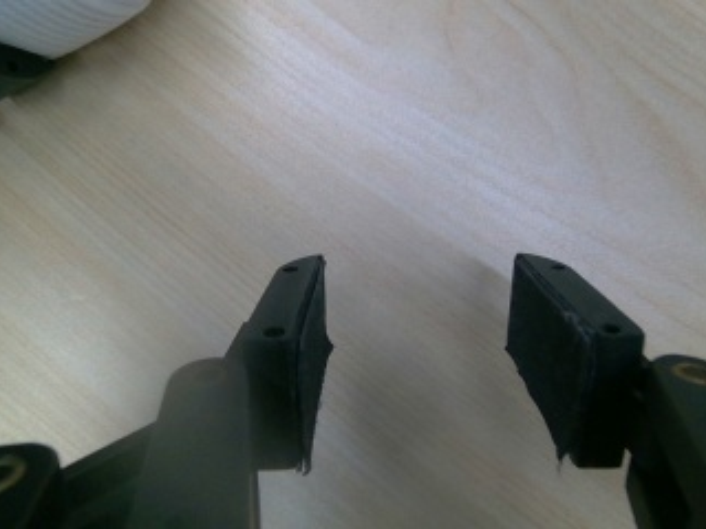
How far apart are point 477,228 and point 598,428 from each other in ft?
0.208

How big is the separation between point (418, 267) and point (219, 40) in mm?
83

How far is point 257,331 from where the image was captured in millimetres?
70

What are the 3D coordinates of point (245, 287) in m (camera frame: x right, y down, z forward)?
(-0.029, 0.006, 0.133)

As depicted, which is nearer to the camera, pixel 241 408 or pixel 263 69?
pixel 241 408

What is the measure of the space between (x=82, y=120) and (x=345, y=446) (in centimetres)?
11.8

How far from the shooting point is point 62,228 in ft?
0.462

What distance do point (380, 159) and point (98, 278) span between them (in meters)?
0.087

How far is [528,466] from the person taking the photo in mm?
123

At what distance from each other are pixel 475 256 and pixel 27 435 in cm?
13.7

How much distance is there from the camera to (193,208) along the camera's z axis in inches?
5.32

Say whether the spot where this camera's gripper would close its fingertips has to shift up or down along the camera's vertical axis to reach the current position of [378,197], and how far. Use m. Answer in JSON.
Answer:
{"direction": "up", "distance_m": 0.024}

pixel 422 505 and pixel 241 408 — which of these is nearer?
pixel 241 408

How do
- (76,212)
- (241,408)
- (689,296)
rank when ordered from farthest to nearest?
(76,212)
(689,296)
(241,408)

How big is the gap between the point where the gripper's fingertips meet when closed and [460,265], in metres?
0.020

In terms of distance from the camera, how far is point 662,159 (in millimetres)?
117

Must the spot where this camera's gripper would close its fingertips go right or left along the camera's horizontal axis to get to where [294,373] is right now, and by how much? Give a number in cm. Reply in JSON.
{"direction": "left", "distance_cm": 2.3}

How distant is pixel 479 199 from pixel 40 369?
0.436 feet

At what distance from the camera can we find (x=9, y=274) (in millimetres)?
143

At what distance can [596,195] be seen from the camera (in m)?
0.120

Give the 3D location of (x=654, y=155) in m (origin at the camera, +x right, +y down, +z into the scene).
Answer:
(0.077, -0.028, 0.118)

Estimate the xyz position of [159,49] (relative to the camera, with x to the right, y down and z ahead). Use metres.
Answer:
(-0.054, -0.060, 0.136)

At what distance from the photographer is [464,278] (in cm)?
12.5

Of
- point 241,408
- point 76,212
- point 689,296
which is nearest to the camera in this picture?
point 241,408

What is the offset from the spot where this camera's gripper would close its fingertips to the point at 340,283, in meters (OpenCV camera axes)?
(-0.017, -0.001, 0.018)

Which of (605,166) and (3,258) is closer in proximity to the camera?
(605,166)

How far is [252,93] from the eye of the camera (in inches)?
5.22
